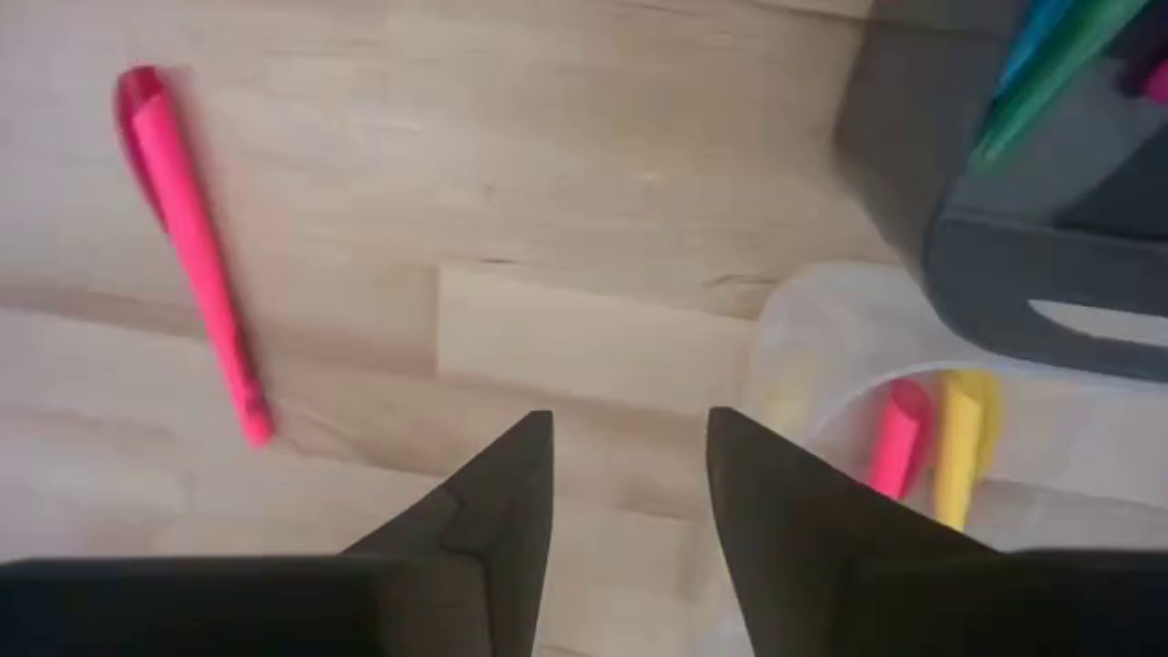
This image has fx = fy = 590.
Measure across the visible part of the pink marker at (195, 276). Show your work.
Actual size ≈ 13.4 cm
Edges: (130, 69), (247, 438)
Size in the image = √((247 − 130)² + (438 − 69)²) = 387 px
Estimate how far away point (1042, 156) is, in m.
0.169
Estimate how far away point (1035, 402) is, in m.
0.202
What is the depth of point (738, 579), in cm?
9.0
